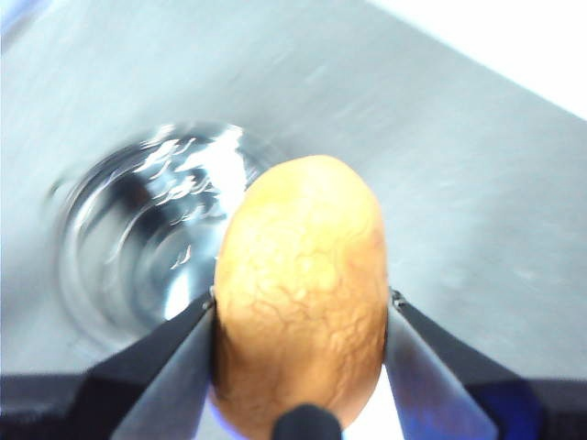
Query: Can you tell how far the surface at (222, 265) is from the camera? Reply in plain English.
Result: That's 120 millimeters.
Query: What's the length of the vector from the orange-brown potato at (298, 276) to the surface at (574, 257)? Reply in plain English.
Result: It's about 538 millimeters.
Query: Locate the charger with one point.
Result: This image doesn't seem to have a charger in it.
